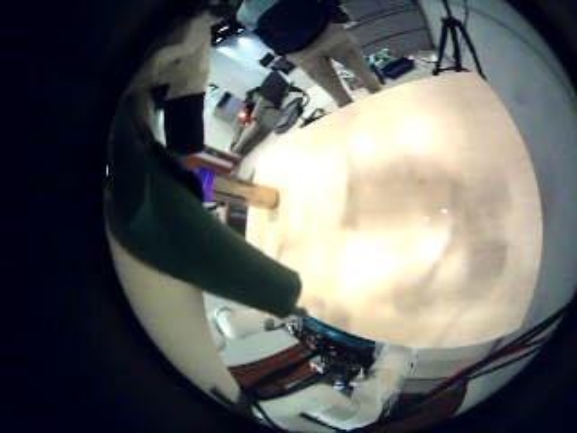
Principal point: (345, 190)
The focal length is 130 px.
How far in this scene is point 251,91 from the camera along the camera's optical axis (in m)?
2.01

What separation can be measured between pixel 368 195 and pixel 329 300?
0.979 ft

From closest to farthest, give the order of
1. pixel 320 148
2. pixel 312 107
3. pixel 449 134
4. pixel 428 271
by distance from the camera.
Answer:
pixel 428 271 → pixel 449 134 → pixel 320 148 → pixel 312 107

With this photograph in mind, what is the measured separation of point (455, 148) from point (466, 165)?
4.3 cm

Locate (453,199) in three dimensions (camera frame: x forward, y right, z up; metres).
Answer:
(0.222, 0.208, -0.017)

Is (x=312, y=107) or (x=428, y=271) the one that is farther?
(x=312, y=107)

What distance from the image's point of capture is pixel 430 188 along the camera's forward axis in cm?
25.1

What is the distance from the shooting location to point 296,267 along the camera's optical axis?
38.4cm

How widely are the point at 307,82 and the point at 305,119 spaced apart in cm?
165.7

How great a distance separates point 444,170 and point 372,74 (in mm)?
1213

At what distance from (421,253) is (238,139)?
4.08m

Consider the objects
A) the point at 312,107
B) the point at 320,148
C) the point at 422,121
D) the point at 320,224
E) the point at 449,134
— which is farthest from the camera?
the point at 312,107

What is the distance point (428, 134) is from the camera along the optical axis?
275 mm

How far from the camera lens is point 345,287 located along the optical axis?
28.8 cm

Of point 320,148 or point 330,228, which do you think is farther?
point 320,148

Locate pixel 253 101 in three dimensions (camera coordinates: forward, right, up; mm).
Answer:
(2203, -2017, 1911)

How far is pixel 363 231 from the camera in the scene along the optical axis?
304mm

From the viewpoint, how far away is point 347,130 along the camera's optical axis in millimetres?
408

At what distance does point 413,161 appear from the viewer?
0.28 m

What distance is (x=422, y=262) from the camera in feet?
0.73

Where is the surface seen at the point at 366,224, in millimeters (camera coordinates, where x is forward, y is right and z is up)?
(304, 46, -78)

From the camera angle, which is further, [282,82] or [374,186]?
[282,82]

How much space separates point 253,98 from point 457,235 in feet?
11.74
